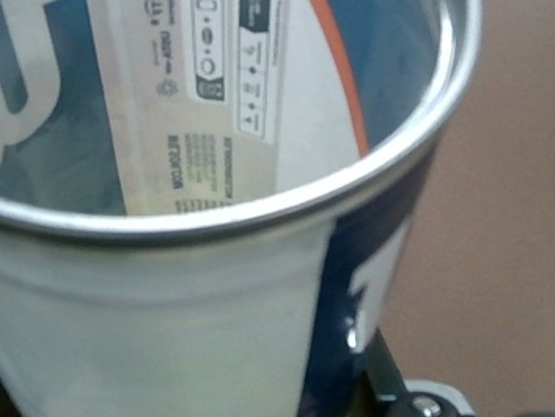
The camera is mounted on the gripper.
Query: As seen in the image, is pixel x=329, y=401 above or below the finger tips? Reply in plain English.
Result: Pixel x=329, y=401 appears below the finger tips in the image.
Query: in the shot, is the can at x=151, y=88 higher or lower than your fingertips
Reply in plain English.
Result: In the shot, the can at x=151, y=88 appears higher than the fingertips.
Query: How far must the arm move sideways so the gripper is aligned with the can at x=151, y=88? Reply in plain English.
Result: To be in line with the can at x=151, y=88, the fingertips should slide 1.1 cm to the left.
